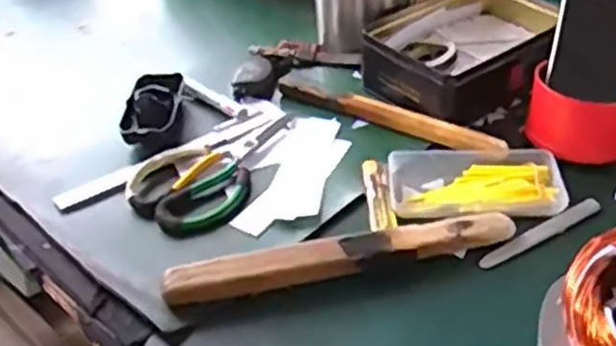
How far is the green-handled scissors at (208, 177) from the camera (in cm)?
68.1
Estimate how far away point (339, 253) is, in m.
0.562
